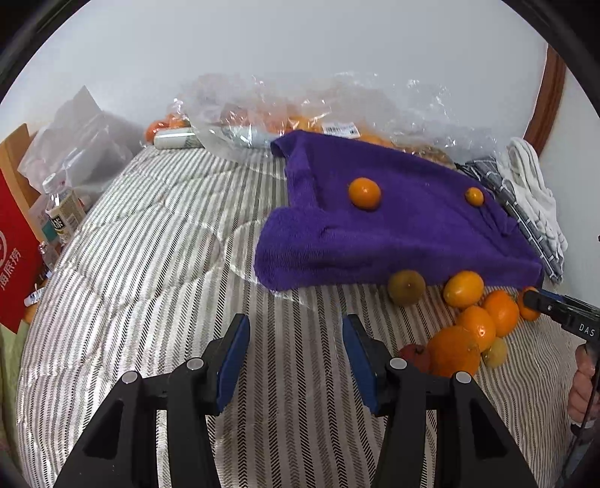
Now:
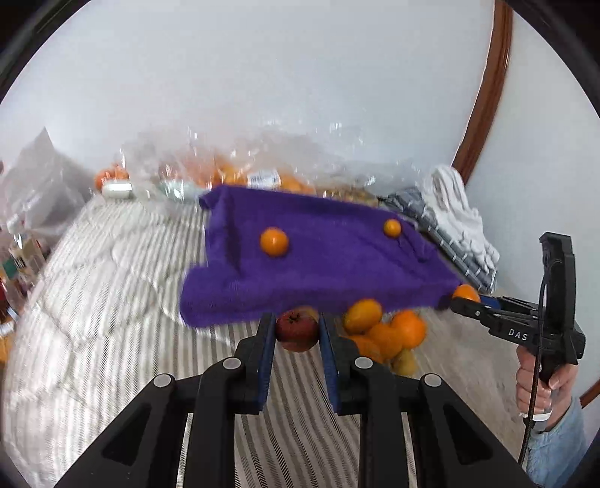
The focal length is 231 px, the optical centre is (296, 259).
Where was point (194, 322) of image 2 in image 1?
[272, 281]
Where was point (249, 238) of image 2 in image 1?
[335, 188]
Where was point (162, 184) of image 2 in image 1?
[226, 130]
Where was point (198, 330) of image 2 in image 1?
[276, 292]
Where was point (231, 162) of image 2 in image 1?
[305, 110]
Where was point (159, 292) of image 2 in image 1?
[225, 244]
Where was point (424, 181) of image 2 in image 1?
[500, 153]
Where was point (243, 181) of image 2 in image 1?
[318, 130]
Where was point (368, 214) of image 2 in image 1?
[451, 179]
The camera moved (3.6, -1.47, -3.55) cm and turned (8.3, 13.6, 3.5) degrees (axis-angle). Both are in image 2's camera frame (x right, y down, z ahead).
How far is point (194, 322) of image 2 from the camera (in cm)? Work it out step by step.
Same point in image 1: (272, 281)
Lens distortion: too large to triangulate
Estimated depth ≈ 16.9 cm
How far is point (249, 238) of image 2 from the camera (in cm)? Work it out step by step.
Same point in image 1: (335, 188)
Lens distortion: small
Without the rotation = (335, 188) rotated by (-8.3, -13.6, -3.5) degrees = (276, 223)
Parallax in x = 276 − 249 = 27 px
Pixels from centre = 276 − 296 = -20 px
Depth = (focal length × move right − pixels from centre × move ahead) / parallax = (231 × 3.6 − (-20) × (-3.55)) / 27 = (831.6 − 71) / 27 = 760.6 / 27 = 28.2 cm
